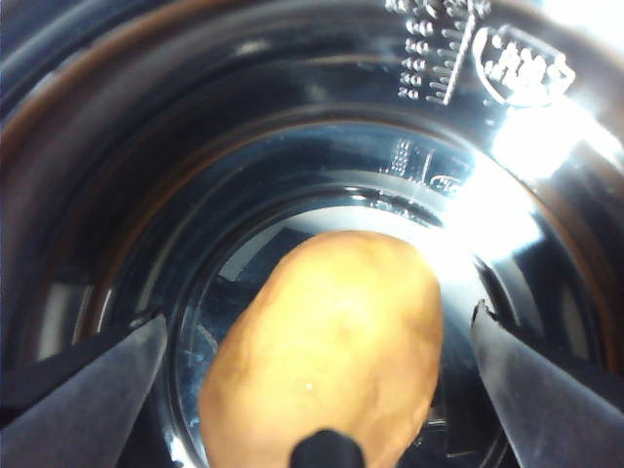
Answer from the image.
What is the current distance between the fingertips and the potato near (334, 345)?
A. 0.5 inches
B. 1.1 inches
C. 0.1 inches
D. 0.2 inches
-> B.
